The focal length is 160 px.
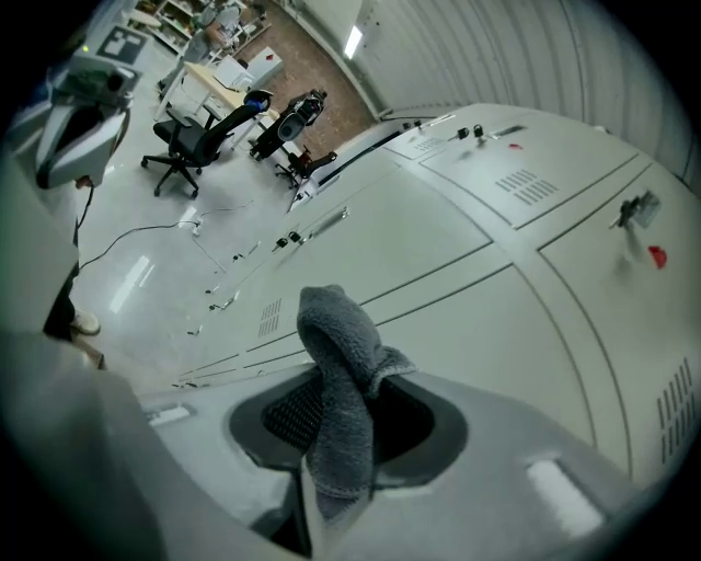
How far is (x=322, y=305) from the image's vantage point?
0.309 feet

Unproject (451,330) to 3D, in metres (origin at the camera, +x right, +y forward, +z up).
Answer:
(0.083, 0.122, -0.041)

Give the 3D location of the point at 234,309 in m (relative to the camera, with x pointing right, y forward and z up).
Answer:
(-0.358, 0.445, -0.087)

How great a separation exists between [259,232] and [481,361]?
7.301 ft

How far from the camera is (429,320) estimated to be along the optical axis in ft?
0.451

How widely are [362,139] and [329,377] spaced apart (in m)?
4.559

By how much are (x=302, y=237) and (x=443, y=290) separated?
35.0 cm

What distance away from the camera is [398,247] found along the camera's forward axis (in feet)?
0.669

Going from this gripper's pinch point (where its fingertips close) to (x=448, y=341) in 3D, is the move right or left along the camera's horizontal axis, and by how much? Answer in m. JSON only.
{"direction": "right", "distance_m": 0.086}

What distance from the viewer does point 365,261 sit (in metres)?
0.224

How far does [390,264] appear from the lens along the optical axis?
0.196m

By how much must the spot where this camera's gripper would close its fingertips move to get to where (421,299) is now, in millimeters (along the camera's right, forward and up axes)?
(74, 45, 35)

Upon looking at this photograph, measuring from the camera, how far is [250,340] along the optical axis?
0.973 ft

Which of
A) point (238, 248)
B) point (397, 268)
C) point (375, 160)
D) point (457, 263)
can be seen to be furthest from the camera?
point (238, 248)

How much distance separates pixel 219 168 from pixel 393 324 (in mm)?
2719

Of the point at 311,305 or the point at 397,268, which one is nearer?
the point at 311,305

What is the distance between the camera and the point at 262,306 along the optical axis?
33.6cm

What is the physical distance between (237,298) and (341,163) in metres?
4.113

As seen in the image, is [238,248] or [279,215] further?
[279,215]

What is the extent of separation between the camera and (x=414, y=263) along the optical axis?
0.581ft

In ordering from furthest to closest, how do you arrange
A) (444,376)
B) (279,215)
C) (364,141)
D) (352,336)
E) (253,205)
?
(364,141) → (279,215) → (253,205) → (444,376) → (352,336)

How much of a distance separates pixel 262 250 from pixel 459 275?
0.633m

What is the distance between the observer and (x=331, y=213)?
379 millimetres

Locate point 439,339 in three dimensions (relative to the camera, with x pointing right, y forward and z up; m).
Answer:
(0.074, 0.125, -0.048)

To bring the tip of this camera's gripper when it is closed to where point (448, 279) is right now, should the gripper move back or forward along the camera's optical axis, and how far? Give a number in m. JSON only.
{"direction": "forward", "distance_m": 0.039}

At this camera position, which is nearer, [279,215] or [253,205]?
[253,205]

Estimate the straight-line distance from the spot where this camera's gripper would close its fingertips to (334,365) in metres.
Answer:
0.020
